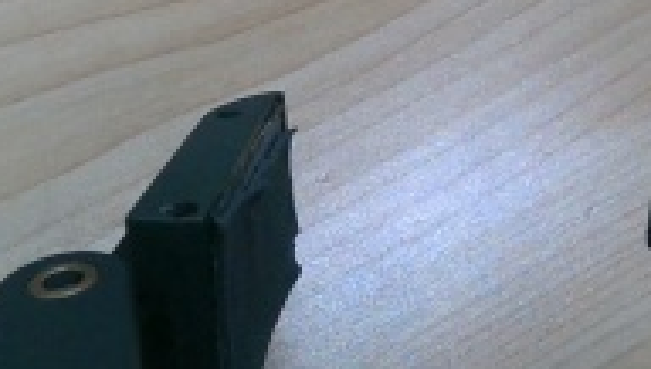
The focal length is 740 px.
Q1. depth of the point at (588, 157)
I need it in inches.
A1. 6.1 inches

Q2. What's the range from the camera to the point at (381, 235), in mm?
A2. 142 millimeters

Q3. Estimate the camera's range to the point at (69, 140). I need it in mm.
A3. 145 millimeters

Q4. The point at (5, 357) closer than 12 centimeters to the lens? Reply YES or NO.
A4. YES

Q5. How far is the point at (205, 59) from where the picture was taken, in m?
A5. 0.157 meters

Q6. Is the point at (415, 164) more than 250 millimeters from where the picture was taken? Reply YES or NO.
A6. NO

